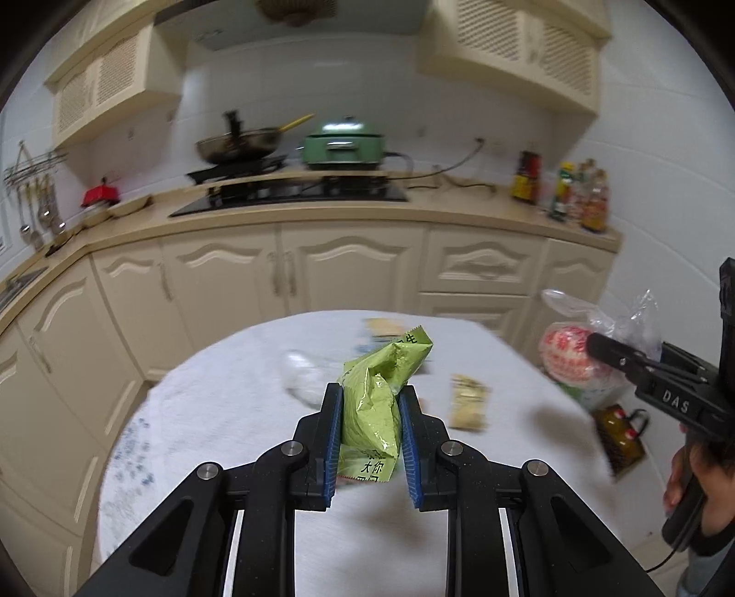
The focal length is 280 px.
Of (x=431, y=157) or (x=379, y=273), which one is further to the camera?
(x=431, y=157)

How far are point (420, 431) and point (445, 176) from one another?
1203 mm

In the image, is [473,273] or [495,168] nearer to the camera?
[473,273]

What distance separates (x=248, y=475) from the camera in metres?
0.064

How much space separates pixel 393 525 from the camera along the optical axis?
19.8cm

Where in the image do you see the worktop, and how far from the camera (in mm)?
(230, 413), 296 mm

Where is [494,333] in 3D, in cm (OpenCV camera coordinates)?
(41.8, 9.2, 87.3)

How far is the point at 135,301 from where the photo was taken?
0.813m

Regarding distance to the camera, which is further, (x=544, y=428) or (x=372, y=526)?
(x=544, y=428)

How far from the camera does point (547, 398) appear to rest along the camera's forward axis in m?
0.313

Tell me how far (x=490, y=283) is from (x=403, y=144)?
0.674 metres

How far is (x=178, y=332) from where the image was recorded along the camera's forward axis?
883mm

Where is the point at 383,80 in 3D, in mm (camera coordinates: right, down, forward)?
(66, -888, 890)

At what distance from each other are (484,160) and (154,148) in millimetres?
1538

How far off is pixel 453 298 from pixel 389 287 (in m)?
0.188

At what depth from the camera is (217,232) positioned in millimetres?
702

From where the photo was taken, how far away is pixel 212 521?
0.045m

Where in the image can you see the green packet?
[381,395]

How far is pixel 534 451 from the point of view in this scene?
252 millimetres
